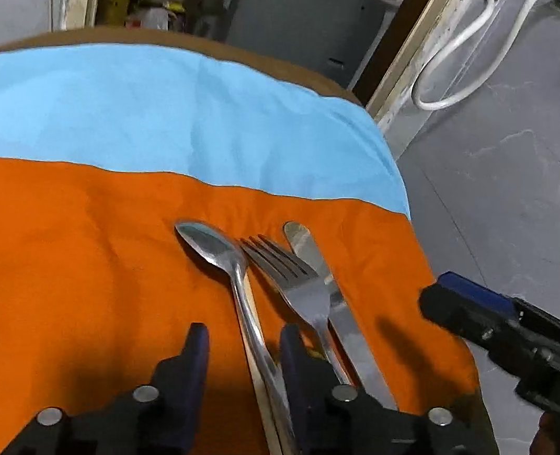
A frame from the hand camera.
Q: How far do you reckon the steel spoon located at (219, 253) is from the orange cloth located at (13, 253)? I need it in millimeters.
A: approx. 98 mm
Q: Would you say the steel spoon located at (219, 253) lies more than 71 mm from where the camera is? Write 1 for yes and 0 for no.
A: 1
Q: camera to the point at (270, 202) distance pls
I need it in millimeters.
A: approx. 196 mm
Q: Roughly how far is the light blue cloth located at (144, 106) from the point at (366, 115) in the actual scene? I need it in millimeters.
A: approx. 233 mm
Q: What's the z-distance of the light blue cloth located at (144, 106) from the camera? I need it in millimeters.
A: approx. 191 mm
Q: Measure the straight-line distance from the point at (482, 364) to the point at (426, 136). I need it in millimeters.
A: approx. 570 mm
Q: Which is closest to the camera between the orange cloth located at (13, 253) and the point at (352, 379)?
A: the orange cloth located at (13, 253)
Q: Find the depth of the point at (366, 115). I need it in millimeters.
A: approx. 329 mm
